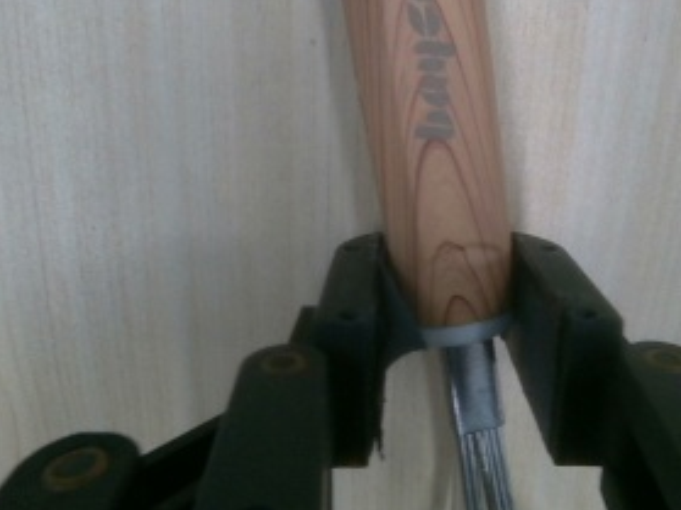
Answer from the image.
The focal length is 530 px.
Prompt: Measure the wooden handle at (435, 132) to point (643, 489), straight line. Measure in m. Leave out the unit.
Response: 0.052

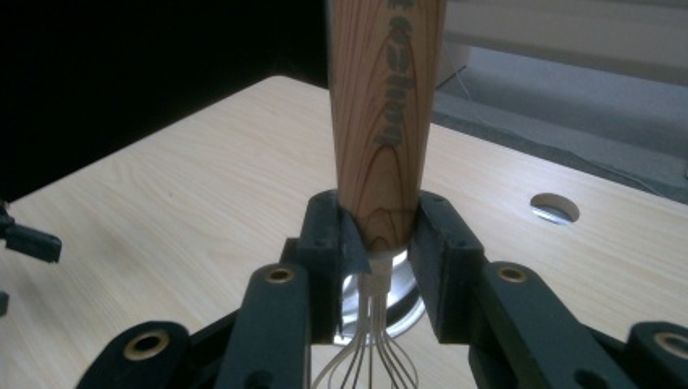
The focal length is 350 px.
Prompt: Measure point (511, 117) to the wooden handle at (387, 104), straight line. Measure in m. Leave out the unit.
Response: 1.879

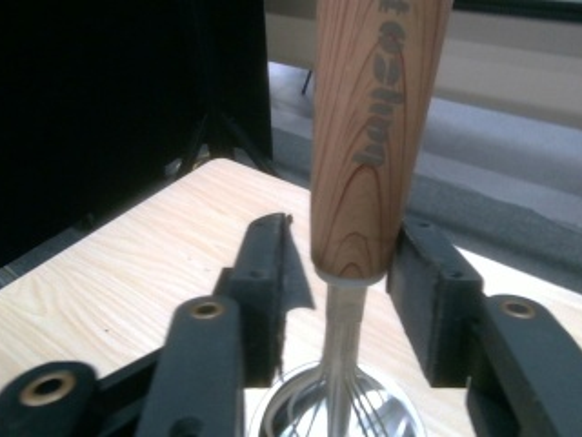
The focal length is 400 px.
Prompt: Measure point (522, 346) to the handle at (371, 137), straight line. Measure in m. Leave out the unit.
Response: 0.046

